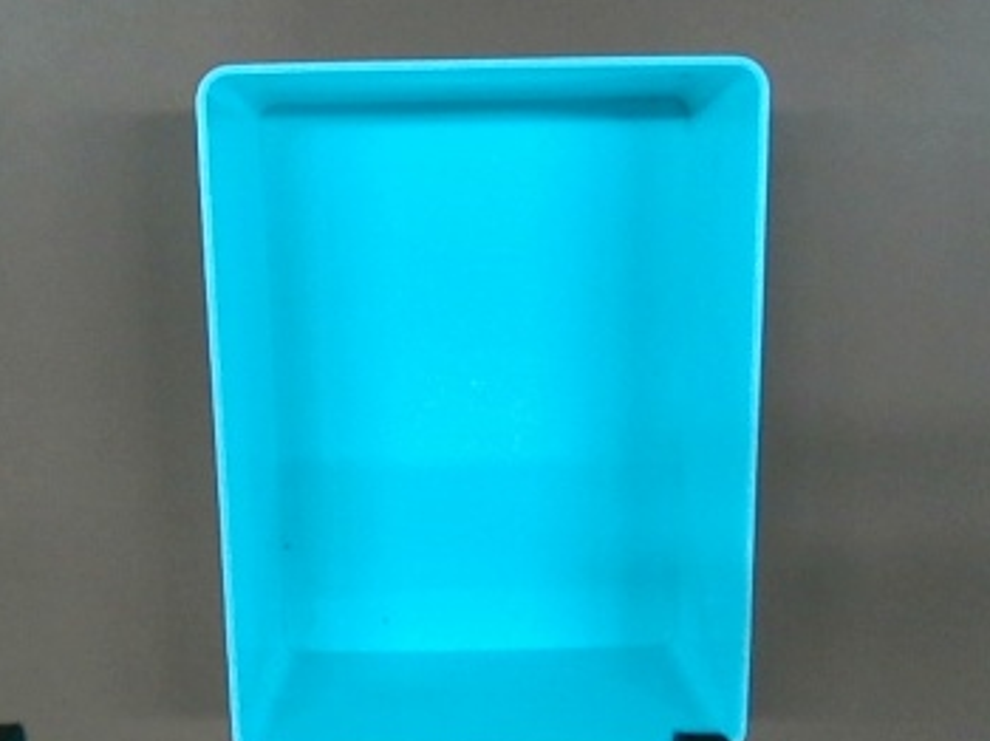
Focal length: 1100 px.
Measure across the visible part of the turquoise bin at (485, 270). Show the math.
Actual size ≈ 24.7 cm
Opposite edges: (216, 416), (756, 406)
Size in pixels = √((756 − 216)² + (416 − 406)²) = 540 px
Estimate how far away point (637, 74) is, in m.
0.484
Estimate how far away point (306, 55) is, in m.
0.551
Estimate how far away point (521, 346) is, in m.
0.569
